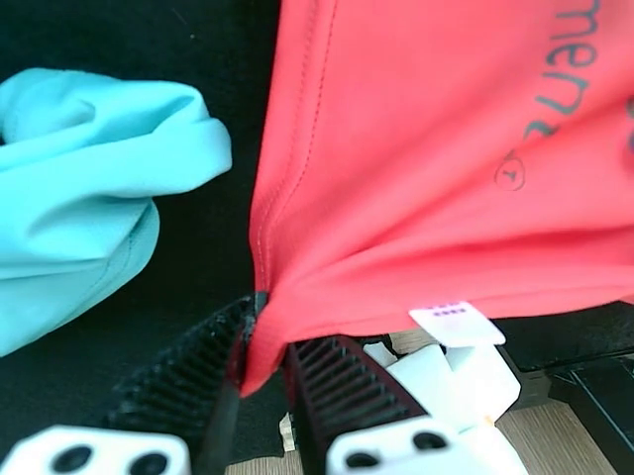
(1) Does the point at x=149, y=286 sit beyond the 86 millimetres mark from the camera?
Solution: Yes.
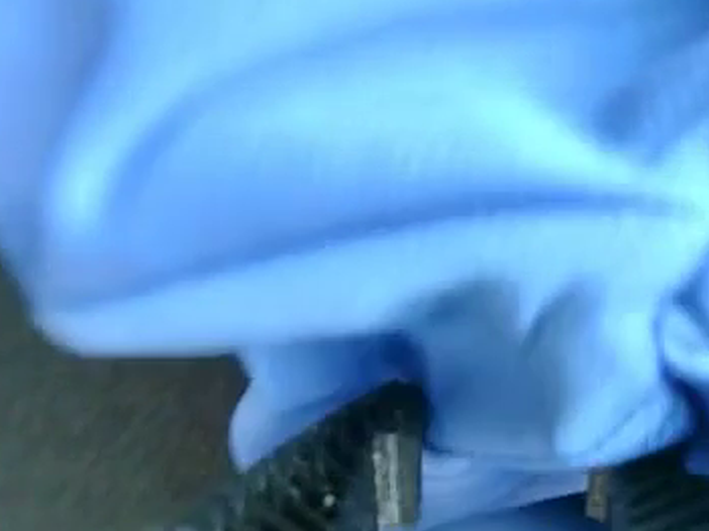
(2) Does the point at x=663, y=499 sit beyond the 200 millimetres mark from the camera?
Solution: No.
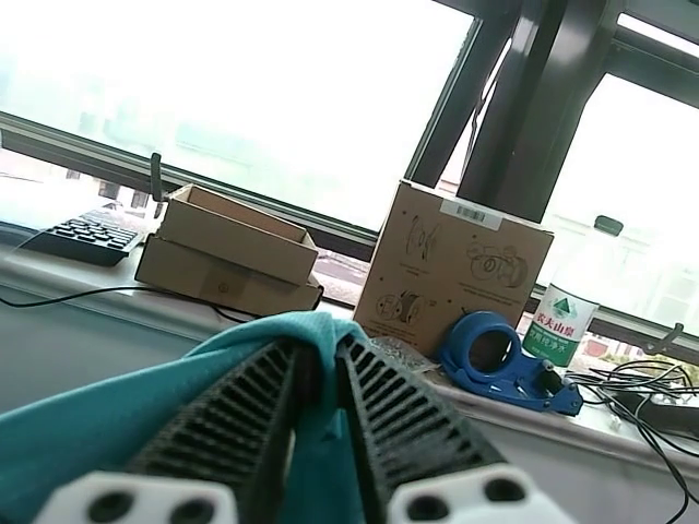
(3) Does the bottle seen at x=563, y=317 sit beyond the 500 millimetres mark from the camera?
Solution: Yes.
